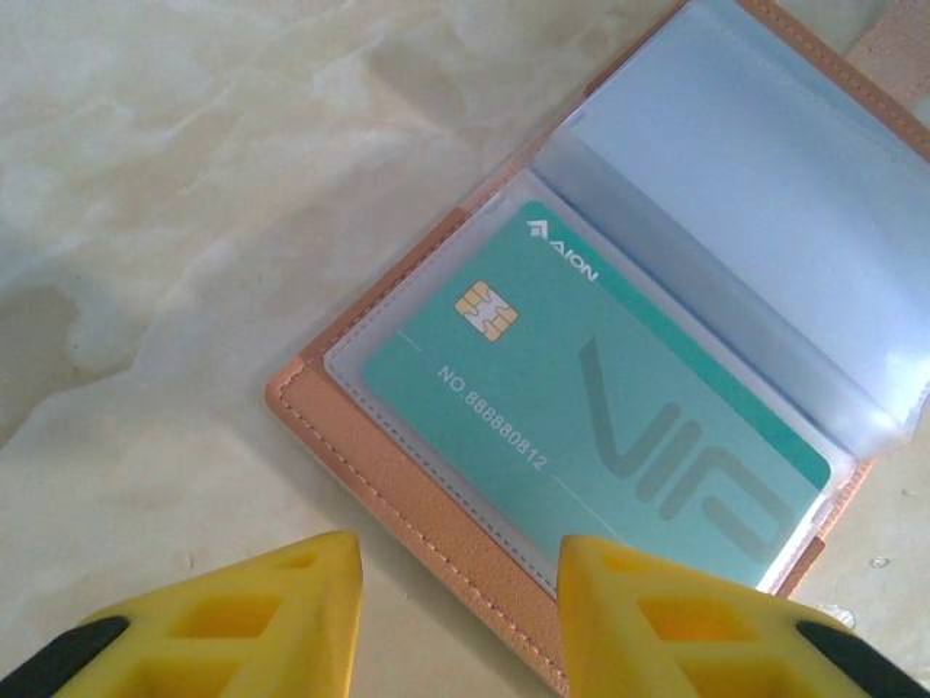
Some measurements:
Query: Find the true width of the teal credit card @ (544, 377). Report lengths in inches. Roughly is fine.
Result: Roughly 2 inches.
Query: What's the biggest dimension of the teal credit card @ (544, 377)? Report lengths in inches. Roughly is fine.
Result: Roughly 3 inches.
